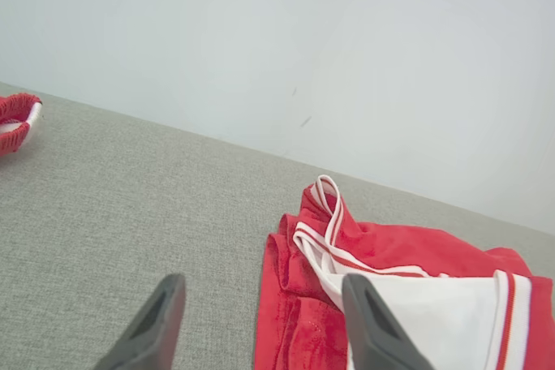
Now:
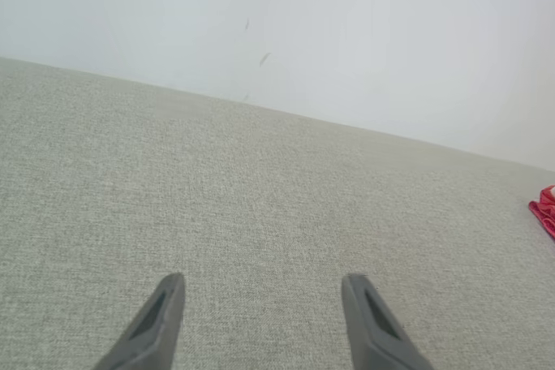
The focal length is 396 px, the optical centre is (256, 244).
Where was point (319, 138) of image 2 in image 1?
[354, 193]
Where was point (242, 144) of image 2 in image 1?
[289, 192]
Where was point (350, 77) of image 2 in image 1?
[382, 142]
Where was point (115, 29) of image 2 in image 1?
[181, 88]
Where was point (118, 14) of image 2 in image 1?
[185, 76]
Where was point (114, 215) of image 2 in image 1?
[189, 240]
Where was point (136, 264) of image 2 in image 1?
[207, 279]
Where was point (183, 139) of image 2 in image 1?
[241, 184]
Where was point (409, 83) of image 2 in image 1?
[436, 151]
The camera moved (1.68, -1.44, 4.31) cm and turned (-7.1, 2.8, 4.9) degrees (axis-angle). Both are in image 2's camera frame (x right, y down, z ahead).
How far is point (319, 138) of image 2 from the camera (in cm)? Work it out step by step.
Same point in image 1: (354, 193)
Lens distortion: small
Corrected for the turn = (354, 193) rotated by (7.1, -2.8, -4.9) degrees = (329, 135)
Disparity in x = 329 - 319 = 10 px
Pixels from centre = 329 - 256 = 73 px
Depth = (focal length · move right - pixels from centre · move ahead) / disparity = (396 · 1.68 - 73 · 4.31) / 10 = (665.28 - 314.63) / 10 = 350.65 / 10 = 35.1 cm
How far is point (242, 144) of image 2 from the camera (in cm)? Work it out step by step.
Same point in image 1: (289, 192)
Lens distortion: small
Corrected for the turn = (289, 192) rotated by (7.1, -2.8, -4.9) degrees = (263, 139)
Disparity in x = 263 - 242 = 21 px
Pixels from centre = 263 - 256 = 7 px
Depth = (focal length · move right - pixels from centre · move ahead) / disparity = (396 · 1.68 - 7 · 4.31) / 21 = (665.28 - 30.17) / 21 = 635.11 / 21 = 30.2 cm
